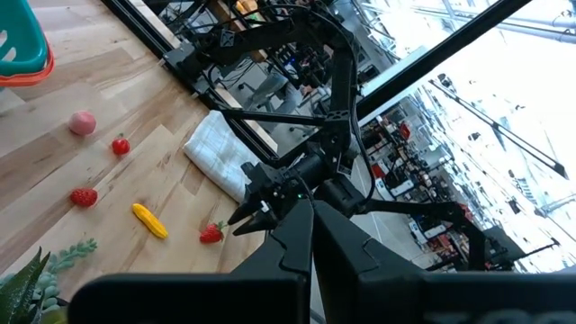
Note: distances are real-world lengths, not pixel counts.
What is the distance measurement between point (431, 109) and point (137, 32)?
4.822m

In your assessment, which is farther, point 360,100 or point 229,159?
point 360,100

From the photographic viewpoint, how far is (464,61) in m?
4.532

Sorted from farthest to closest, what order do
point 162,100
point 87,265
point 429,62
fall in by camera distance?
1. point 429,62
2. point 162,100
3. point 87,265

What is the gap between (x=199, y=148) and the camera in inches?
23.34

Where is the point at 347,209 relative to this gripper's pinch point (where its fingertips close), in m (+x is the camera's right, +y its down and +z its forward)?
(0.084, 0.053, 0.363)

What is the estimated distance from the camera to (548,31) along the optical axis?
316.0cm

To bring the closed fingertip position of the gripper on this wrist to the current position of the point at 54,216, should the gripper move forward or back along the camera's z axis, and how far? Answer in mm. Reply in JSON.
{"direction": "forward", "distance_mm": 224}

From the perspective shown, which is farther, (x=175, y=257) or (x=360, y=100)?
(x=360, y=100)

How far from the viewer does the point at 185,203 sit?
1.675ft

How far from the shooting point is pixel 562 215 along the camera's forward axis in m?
3.533

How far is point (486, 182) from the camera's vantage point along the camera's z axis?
4.214m

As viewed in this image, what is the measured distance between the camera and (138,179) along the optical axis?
1.504ft

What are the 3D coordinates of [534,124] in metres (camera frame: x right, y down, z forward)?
(3.353, -0.550, 3.957)

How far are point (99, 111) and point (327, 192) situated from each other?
1.306ft

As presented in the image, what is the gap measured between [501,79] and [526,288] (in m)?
5.213

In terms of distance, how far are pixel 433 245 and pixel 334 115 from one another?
13.667ft

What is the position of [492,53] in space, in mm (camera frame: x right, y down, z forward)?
(2842, -1558, 4040)

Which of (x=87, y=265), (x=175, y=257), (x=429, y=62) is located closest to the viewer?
(x=87, y=265)

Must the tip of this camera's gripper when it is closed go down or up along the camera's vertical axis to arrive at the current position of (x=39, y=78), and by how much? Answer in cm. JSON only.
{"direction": "up", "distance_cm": 11.5}

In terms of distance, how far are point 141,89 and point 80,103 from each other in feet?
0.521

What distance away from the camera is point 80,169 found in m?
0.391

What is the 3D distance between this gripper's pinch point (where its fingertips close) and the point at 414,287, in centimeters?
7.1

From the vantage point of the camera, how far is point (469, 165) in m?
4.359

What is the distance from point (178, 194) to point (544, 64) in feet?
14.979

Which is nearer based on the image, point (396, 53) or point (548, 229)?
point (548, 229)

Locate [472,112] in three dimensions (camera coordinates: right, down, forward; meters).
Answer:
(2.818, -0.811, 4.453)
